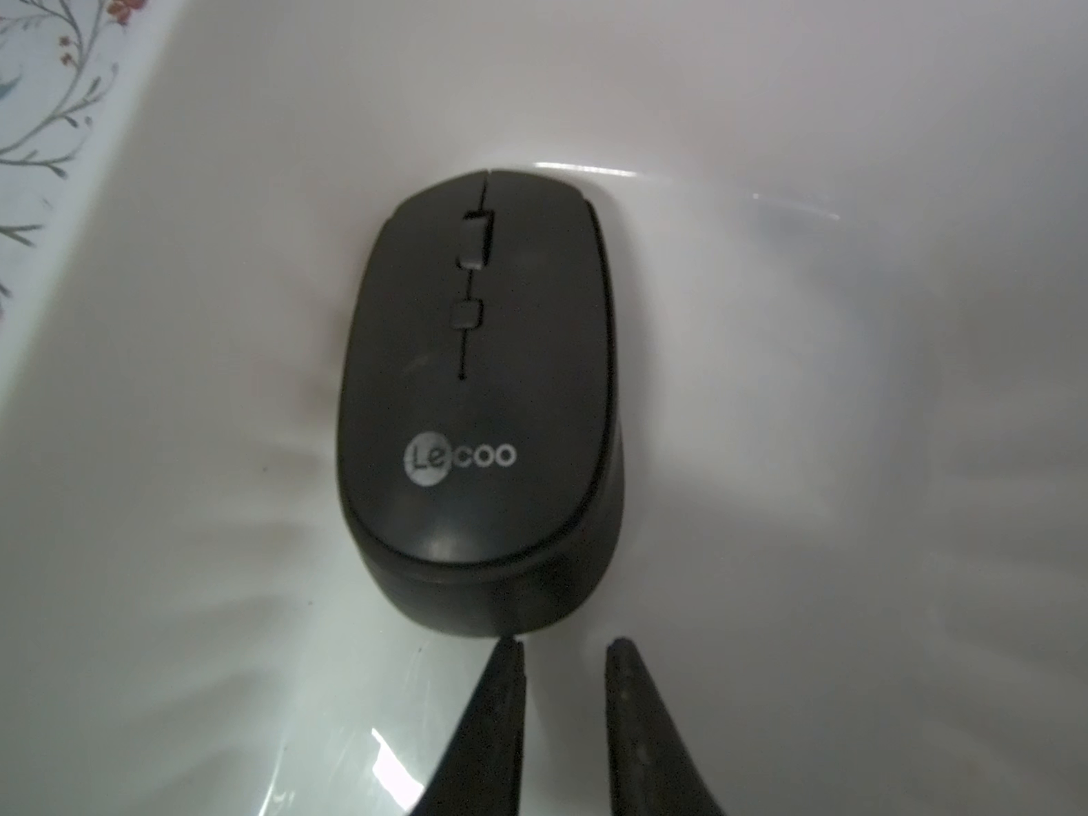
What's the minimum gripper opening that fits around the black mouse at column 481, row 480?
roughly 5.5 cm

Tell me the distance from the viewpoint to the white logo at column 430, row 457.
roughly 8.6 cm

